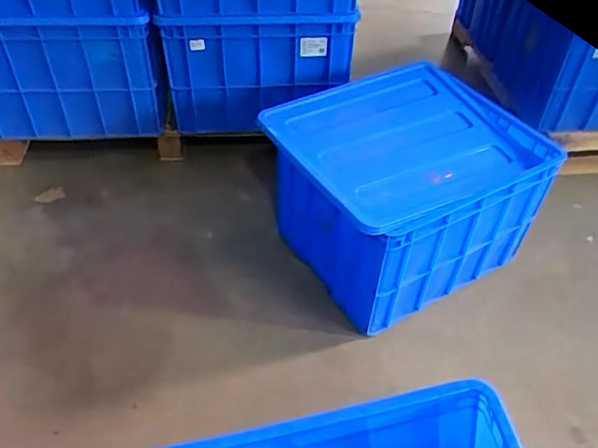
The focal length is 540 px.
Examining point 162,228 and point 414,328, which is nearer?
point 414,328

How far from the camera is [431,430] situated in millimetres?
840

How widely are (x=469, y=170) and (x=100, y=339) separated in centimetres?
99.9

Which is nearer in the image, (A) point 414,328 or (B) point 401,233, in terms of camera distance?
(B) point 401,233

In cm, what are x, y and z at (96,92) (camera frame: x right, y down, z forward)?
(-61.0, -39.6, 164.3)

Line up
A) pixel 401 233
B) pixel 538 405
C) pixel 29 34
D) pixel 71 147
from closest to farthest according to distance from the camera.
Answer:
pixel 401 233 < pixel 538 405 < pixel 29 34 < pixel 71 147

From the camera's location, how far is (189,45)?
5.125 ft

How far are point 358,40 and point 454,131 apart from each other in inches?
51.96

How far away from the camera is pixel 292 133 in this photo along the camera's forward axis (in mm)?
1420

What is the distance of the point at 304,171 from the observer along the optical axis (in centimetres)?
129.1

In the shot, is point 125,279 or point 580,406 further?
point 125,279

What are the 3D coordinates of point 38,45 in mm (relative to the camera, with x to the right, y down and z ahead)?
(-727, -498, 1521)

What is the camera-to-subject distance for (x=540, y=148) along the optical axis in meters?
1.393

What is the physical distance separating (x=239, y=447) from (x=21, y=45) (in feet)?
4.265

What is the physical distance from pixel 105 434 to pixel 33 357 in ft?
0.972

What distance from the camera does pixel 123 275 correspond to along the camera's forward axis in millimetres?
1534

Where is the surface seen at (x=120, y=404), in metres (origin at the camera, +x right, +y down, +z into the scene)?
(-0.405, 0.410, 1.237)

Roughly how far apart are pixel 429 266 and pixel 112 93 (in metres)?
1.059

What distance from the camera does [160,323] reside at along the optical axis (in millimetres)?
1363

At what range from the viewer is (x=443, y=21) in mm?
2525

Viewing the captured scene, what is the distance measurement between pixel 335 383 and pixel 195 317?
0.393m

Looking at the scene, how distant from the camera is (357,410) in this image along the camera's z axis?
30.43 inches

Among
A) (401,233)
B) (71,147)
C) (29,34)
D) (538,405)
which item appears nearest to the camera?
(401,233)
